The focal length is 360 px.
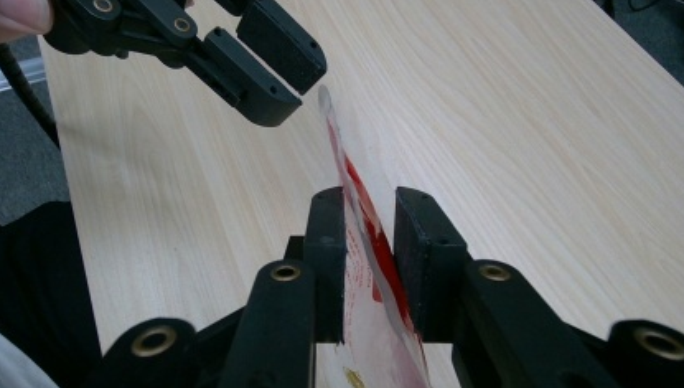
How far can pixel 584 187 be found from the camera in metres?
0.33

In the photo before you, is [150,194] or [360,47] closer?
[150,194]

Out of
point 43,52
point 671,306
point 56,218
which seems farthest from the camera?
point 56,218

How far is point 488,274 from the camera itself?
0.07 metres

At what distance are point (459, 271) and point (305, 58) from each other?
0.11 m

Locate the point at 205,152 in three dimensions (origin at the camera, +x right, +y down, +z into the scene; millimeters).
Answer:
(-121, -37, 317)

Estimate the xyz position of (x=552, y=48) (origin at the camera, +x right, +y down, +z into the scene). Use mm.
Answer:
(233, -160, 394)

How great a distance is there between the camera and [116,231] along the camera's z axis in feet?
0.93

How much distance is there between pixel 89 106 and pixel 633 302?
0.50 m

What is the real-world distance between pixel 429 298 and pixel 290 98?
0.293 feet

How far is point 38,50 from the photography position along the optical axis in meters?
1.05

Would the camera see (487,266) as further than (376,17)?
No

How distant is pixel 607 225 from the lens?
12.36 inches

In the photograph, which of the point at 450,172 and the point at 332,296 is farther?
the point at 450,172

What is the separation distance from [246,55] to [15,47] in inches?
53.87

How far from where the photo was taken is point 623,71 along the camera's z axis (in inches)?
15.27

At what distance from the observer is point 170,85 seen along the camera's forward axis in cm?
34.3

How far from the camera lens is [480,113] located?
1.158 feet

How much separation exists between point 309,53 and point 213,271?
0.634 ft

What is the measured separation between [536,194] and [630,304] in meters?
0.11

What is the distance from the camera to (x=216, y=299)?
0.878 ft

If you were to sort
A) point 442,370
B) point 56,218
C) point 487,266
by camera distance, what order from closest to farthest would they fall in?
point 487,266, point 442,370, point 56,218

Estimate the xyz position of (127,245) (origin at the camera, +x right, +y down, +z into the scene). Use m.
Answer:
(-0.169, 0.040, 0.280)
